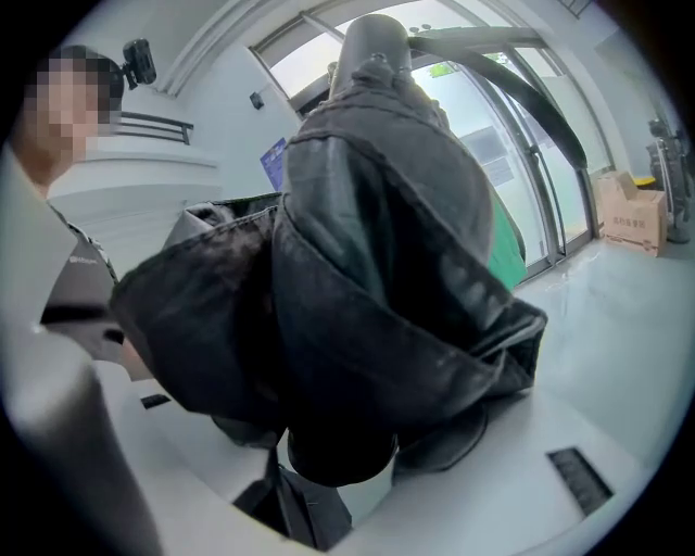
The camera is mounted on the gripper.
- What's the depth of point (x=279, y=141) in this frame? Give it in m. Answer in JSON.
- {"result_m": 1.11}
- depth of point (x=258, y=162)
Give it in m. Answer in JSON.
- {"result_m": 1.24}
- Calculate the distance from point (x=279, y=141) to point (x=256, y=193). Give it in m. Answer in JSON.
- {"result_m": 0.52}
